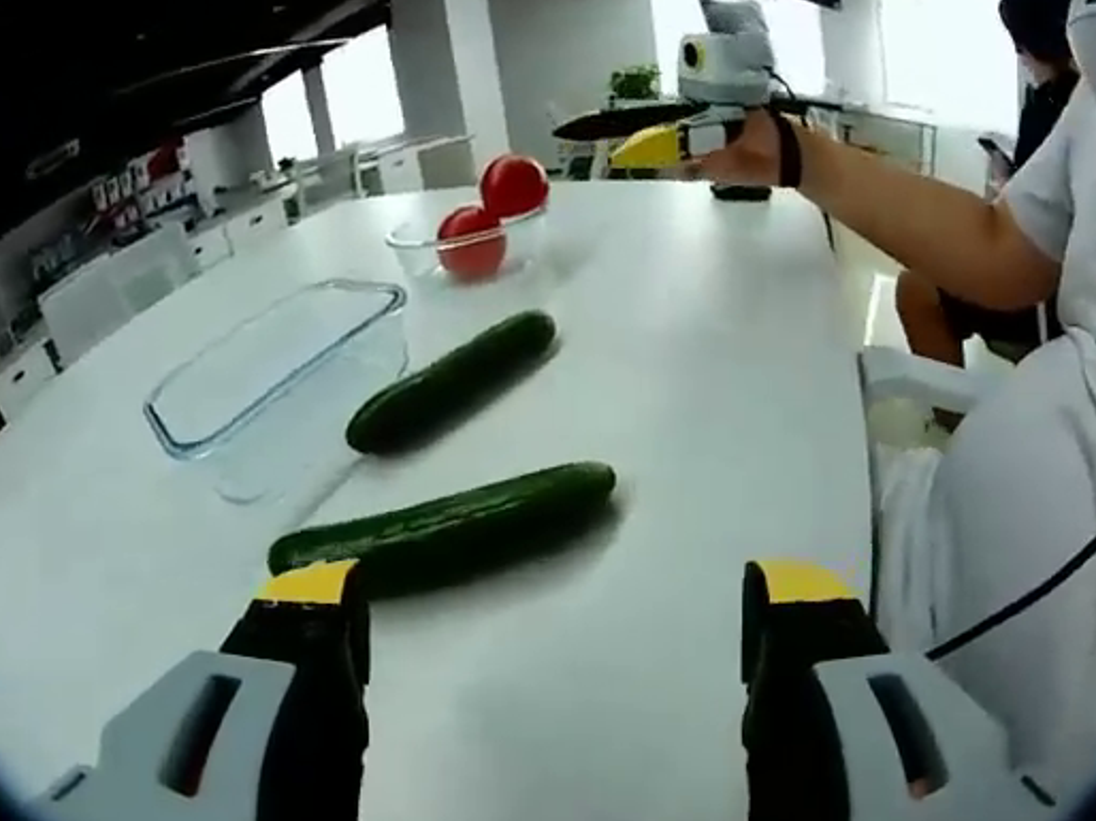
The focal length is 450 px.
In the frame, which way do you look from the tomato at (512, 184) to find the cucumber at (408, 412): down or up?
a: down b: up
a
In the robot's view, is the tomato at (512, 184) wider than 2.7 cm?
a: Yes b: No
a
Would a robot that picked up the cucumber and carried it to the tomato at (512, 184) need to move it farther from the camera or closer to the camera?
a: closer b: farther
b
